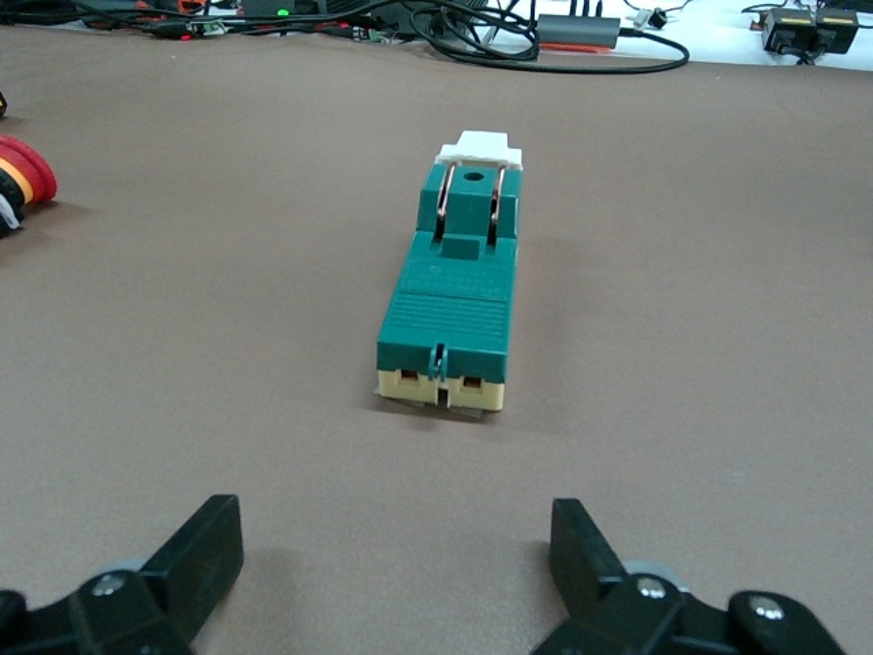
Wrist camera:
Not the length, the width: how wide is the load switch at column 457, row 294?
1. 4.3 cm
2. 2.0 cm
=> 1. 4.3 cm
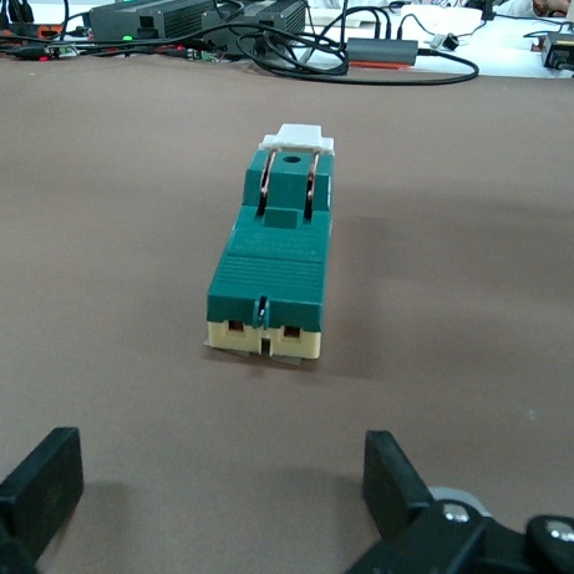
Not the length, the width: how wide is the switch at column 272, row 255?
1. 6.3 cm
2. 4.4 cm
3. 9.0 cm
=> 2. 4.4 cm
